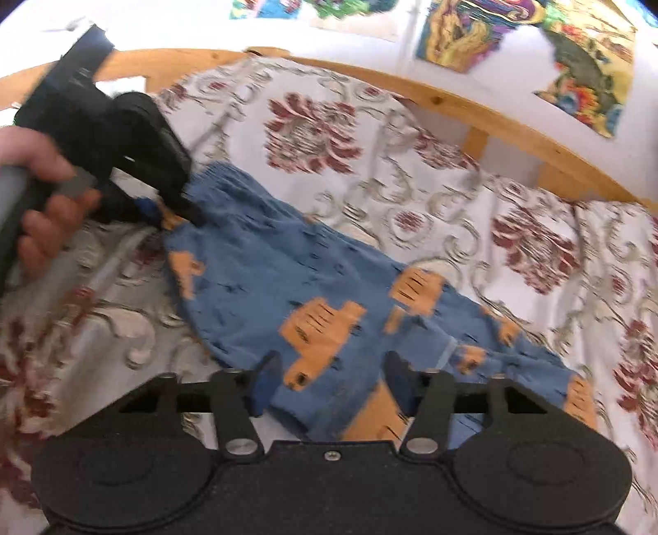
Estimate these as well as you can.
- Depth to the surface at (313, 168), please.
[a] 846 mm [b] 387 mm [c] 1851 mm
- [b]
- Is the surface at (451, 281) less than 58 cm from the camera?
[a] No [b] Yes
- [b]
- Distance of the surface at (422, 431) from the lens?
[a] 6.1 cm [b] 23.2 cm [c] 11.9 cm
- [a]
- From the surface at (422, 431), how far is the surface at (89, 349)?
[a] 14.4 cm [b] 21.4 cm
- [b]
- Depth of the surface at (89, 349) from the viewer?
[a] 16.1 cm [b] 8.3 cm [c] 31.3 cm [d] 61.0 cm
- [a]
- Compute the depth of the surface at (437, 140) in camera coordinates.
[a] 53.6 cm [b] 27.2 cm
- [a]
